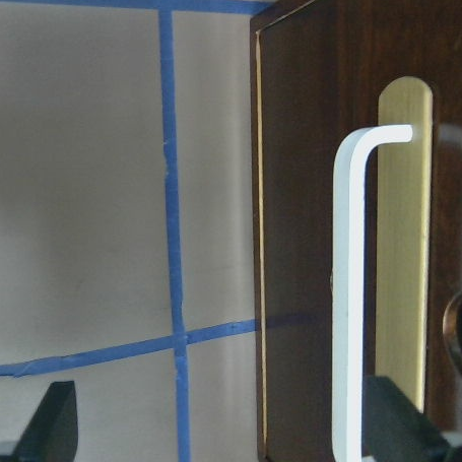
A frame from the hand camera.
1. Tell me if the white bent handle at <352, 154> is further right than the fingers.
Yes
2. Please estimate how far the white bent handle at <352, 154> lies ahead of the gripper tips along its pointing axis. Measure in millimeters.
Around 47 millimeters to go.
